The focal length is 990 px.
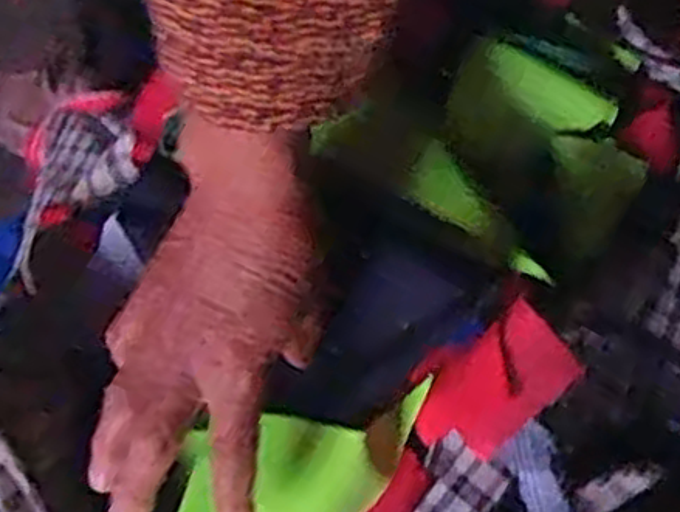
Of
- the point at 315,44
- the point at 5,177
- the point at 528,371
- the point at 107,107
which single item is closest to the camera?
the point at 315,44

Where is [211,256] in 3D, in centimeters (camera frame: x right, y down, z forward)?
(-5.2, 0.0, 41.9)

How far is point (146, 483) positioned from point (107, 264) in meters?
0.16

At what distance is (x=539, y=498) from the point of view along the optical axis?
0.46 meters

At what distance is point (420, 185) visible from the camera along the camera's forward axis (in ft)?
1.63

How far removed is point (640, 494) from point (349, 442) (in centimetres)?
18.4

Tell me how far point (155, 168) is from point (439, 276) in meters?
0.16

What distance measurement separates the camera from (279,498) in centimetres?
48.3

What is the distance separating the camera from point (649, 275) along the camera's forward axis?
0.54 meters

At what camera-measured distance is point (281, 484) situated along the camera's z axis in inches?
19.01

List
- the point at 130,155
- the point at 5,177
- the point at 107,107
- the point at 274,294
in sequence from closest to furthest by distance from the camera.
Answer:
the point at 274,294 < the point at 130,155 < the point at 107,107 < the point at 5,177

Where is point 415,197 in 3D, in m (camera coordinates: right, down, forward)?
(0.038, -0.029, 0.498)

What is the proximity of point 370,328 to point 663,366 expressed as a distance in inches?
6.71

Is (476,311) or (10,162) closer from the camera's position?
(476,311)

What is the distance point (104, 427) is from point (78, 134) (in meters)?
0.25

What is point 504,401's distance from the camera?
0.46 metres

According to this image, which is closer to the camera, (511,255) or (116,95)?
(511,255)

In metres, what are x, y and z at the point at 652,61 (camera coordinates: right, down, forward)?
(0.180, -0.112, 0.553)

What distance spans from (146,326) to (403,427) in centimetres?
14.2

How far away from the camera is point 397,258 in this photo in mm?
498

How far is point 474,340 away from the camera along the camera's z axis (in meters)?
0.49

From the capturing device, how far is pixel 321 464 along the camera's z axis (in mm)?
480

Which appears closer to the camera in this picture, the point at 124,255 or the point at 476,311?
the point at 476,311
